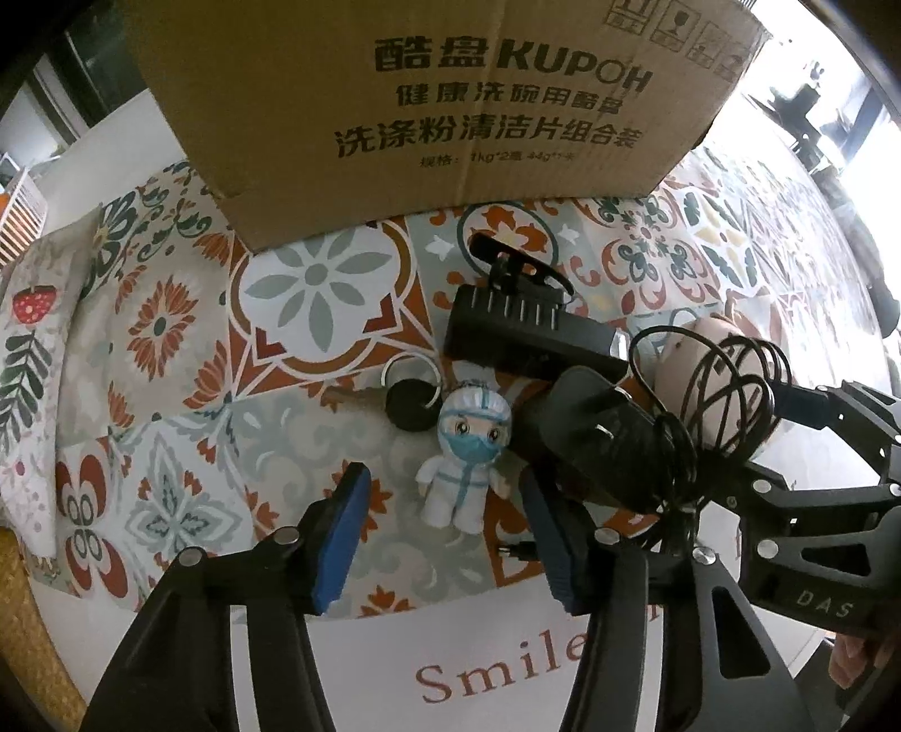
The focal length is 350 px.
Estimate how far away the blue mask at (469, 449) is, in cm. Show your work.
Actual size ≈ 1.7 cm
Endpoints: (451, 449), (502, 449)
Size in pixels = 502 − 451 = 51 px
Depth = focal length × actual size ÷ size in pixels = 350 × 1.7 ÷ 51 = 11.7 cm
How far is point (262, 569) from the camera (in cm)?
6.3
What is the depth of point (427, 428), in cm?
12.9
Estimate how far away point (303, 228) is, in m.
0.14
